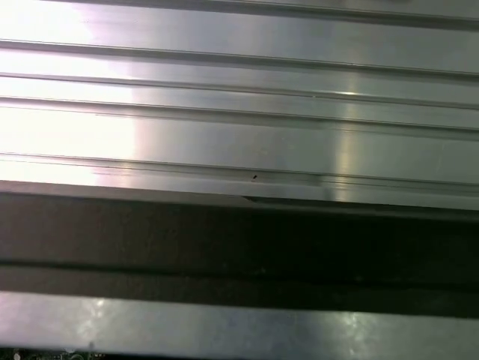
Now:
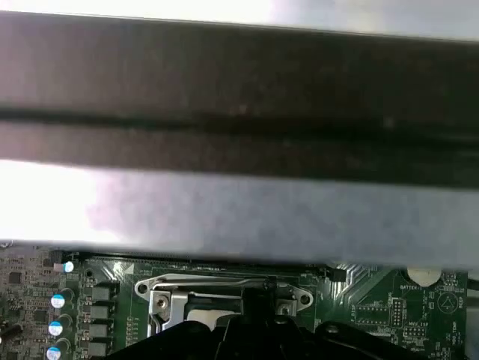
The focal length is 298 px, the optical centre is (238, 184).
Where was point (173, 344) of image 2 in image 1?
out of view
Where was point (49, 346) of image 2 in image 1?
out of view
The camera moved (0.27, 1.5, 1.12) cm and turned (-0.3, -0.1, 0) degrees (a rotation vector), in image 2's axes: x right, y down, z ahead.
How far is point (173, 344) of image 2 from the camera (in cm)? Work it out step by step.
Same point in image 1: out of view, so can't triangulate
Estimated depth ≈ 9.9 cm
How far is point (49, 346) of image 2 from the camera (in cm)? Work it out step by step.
Same point in image 1: out of view, so can't triangulate
Estimated depth ≈ 17.1 cm
